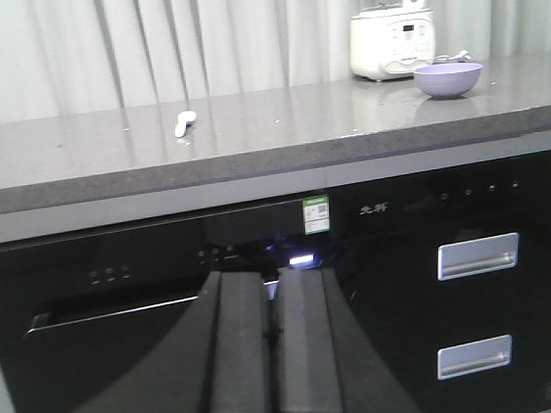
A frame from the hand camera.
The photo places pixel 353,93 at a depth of 117.8 cm.
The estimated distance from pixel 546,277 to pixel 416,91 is 48.2 cm.
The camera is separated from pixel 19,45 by 128.3 cm.
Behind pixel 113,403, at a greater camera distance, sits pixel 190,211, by 75.0 cm.
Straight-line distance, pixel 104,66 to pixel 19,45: 22.6 cm.
